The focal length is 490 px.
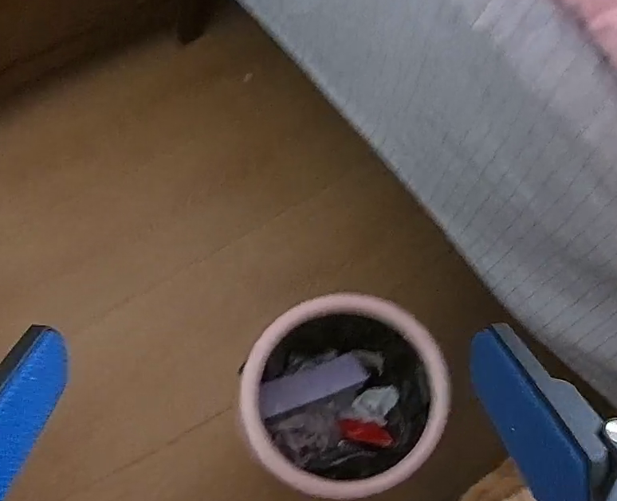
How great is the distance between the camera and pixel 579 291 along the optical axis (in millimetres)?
389

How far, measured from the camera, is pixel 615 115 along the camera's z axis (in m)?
0.276

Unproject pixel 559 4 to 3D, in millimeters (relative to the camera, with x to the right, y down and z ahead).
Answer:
(182, -165, 281)

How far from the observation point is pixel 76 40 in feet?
2.152

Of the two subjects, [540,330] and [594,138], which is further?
[540,330]

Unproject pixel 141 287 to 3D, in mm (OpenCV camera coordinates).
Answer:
(-225, 54, 641)

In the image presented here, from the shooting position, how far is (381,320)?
43.1 cm

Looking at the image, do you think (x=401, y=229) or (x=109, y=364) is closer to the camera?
(x=109, y=364)

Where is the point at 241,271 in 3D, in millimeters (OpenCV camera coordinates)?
(-91, 29, 674)

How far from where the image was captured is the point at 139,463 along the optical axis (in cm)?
55.1

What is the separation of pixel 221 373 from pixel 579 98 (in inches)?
20.13

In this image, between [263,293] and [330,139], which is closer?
[263,293]

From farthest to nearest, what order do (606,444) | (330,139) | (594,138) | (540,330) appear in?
1. (330,139)
2. (540,330)
3. (594,138)
4. (606,444)

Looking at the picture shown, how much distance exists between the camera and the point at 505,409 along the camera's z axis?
0.094m

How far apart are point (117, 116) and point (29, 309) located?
34.5 cm

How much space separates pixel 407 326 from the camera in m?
0.422

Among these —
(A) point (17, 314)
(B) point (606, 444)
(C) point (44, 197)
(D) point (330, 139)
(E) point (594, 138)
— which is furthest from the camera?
(D) point (330, 139)

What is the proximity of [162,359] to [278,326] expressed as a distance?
27.2 centimetres

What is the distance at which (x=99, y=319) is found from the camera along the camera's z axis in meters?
0.612

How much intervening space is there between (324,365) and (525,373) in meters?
0.413

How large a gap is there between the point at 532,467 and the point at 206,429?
56.0cm

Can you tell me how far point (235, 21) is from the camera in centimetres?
86.3

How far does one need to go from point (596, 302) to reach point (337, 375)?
0.260 metres
